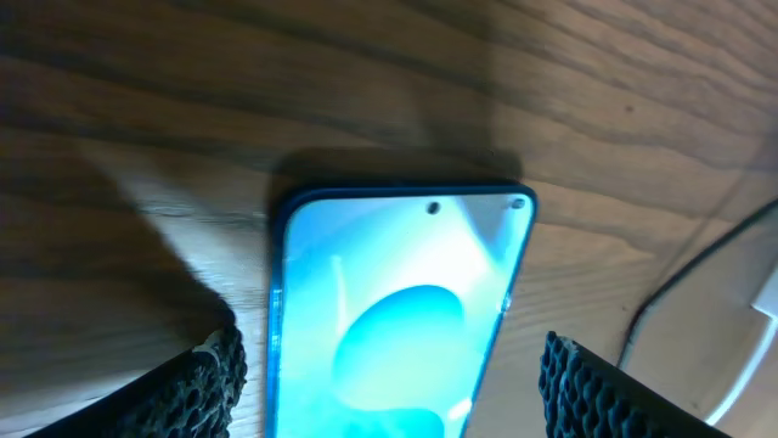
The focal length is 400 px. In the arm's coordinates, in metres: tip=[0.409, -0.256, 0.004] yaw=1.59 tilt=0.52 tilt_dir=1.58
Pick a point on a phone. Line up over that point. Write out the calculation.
Phone: pixel (398, 257)
Spot straight below the gripper: (369, 332)
Error right in the picture ≈ 0.008 m
Error up in the picture ≈ 0.022 m
Picture right, in the arm's axes = (cos(yaw), sin(yaw)) = (cos(1.59), sin(1.59)) = (-0.019, 1.000)
Picture up, in the arm's axes = (-sin(yaw), cos(yaw)) = (-1.000, -0.019)
Move = error right × picture right + error up × picture up = 0.008 × (-0.019, 1.000) + 0.022 × (-1.000, -0.019) = (-0.022, 0.008) m
Goal = tip + move = (0.409, -0.256) + (-0.022, 0.008) = (0.387, -0.248) m
Length of the move = √((-0.022)² + 0.008²) = 0.023 m
Lined up before moving (within 0.02 m)? 0.023 ≥ 0.02, so no
